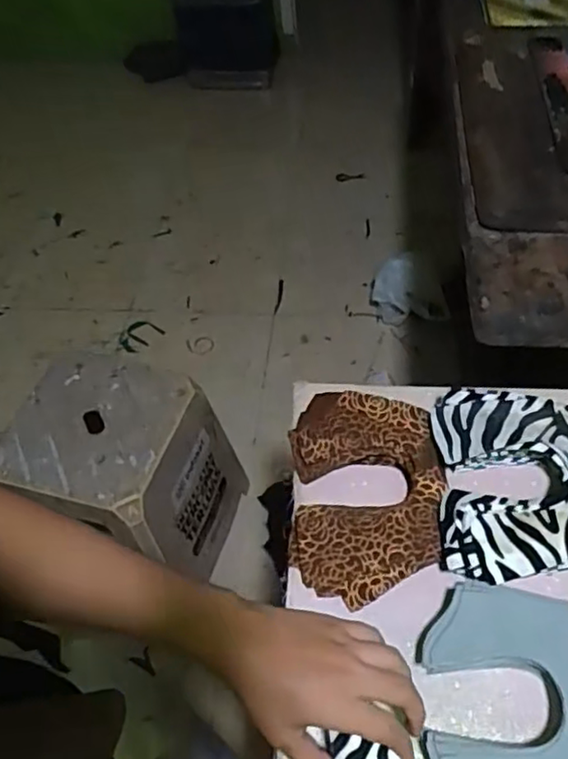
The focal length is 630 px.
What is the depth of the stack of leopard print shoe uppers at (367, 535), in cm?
56.0
